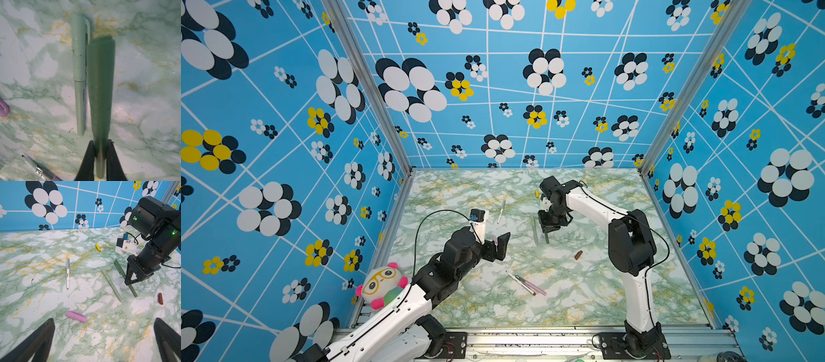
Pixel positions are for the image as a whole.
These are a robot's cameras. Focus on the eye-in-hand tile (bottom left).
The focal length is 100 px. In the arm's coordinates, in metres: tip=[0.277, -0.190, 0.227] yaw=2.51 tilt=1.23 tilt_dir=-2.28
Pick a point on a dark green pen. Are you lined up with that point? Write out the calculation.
Dark green pen: at (132, 290)
Spot straight below the gripper: (83, 351)
Gap right in the image ≈ 0.153 m
Gap up in the image ≈ 0.159 m
Image right, in the arm's axes = (cos(yaw), sin(yaw)) = (cos(2.51), sin(2.51)) = (-0.807, 0.590)
Image up, in the arm's axes = (-sin(yaw), cos(yaw)) = (-0.590, -0.807)
Move = gap right · image right + gap up · image up = 0.153 · (-0.807, 0.590) + 0.159 · (-0.590, -0.807) = (-0.217, -0.038) m
Target = tip + move = (0.277, -0.190) + (-0.217, -0.038) = (0.060, -0.228) m
Length of the move = √((-0.217)² + (-0.038)²) = 0.220 m
Lined up (within 0.02 m)? 0.220 ≥ 0.02, so no
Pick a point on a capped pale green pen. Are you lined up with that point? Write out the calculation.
Capped pale green pen: at (111, 284)
Spot straight below the gripper: (83, 351)
Gap right in the image ≈ 0.079 m
Gap up in the image ≈ 0.178 m
Image right, in the arm's axes = (cos(yaw), sin(yaw)) = (cos(2.51), sin(2.51)) = (-0.807, 0.590)
Image up, in the arm's axes = (-sin(yaw), cos(yaw)) = (-0.590, -0.807)
Move = gap right · image right + gap up · image up = 0.079 · (-0.807, 0.590) + 0.178 · (-0.590, -0.807) = (-0.169, -0.097) m
Target = tip + move = (0.277, -0.190) + (-0.169, -0.097) = (0.108, -0.287) m
Length of the move = √((-0.169)² + (-0.097)²) = 0.195 m
Lined up (within 0.02 m)? 0.195 ≥ 0.02, so no
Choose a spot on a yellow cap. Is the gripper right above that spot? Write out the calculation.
Yellow cap: at (98, 247)
Spot straight below the gripper: (83, 351)
Gap right in the image ≈ 0.022 m
Gap up in the image ≈ 0.359 m
Image right, in the arm's axes = (cos(yaw), sin(yaw)) = (cos(2.51), sin(2.51)) = (-0.807, 0.590)
Image up, in the arm's axes = (-sin(yaw), cos(yaw)) = (-0.590, -0.807)
Move = gap right · image right + gap up · image up = 0.022 · (-0.807, 0.590) + 0.359 · (-0.590, -0.807) = (-0.230, -0.277) m
Target = tip + move = (0.277, -0.190) + (-0.230, -0.277) = (0.047, -0.467) m
Length of the move = √((-0.230)² + (-0.277)²) = 0.360 m
Lined up (within 0.02 m)? 0.360 ≥ 0.02, so no
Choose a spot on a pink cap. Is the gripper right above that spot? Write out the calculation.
Pink cap: at (76, 316)
Spot straight below the gripper: (83, 351)
Gap right in the image ≈ -0.029 m
Gap up in the image ≈ 0.068 m
Image right, in the arm's axes = (cos(yaw), sin(yaw)) = (cos(2.51), sin(2.51)) = (-0.807, 0.590)
Image up, in the arm's axes = (-sin(yaw), cos(yaw)) = (-0.590, -0.807)
Move = gap right · image right + gap up · image up = -0.029 · (-0.807, 0.590) + 0.068 · (-0.590, -0.807) = (-0.017, -0.072) m
Target = tip + move = (0.277, -0.190) + (-0.017, -0.072) = (0.260, -0.262) m
Length of the move = √((-0.017)² + (-0.072)²) = 0.074 m
Lined up (within 0.02 m)? 0.074 ≥ 0.02, so no
